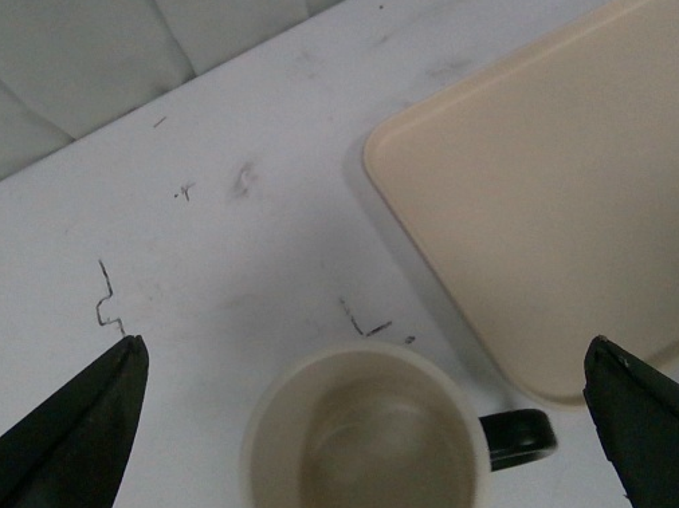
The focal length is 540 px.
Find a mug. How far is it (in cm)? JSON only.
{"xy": [368, 461], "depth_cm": 27.8}
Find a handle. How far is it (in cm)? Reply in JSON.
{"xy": [519, 434], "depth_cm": 20.6}
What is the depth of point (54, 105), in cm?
39.8
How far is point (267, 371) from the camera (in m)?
0.32
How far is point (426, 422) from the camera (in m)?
0.28
